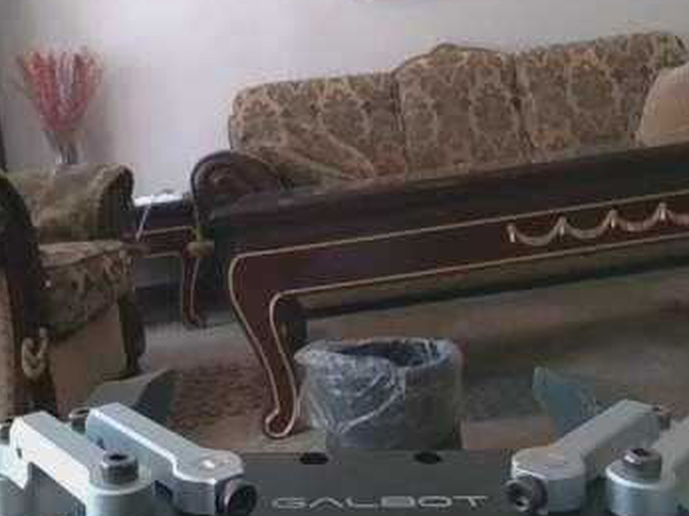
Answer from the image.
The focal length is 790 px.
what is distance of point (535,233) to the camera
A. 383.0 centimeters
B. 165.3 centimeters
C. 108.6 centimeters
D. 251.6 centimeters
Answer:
B. 165.3 centimeters
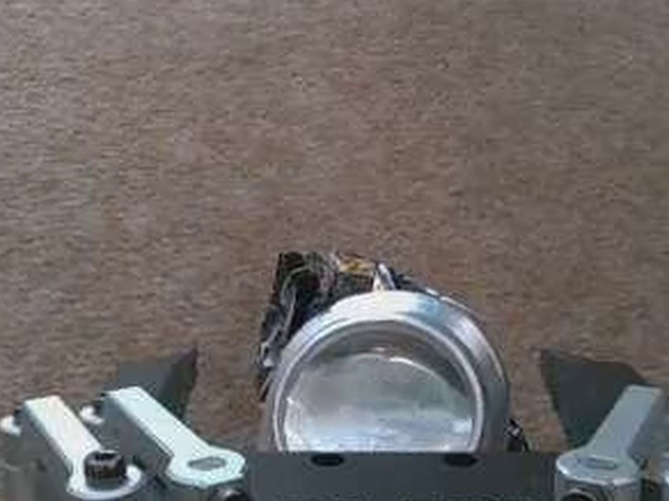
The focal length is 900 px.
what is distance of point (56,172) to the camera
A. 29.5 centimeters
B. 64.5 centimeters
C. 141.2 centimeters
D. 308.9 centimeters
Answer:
A. 29.5 centimeters
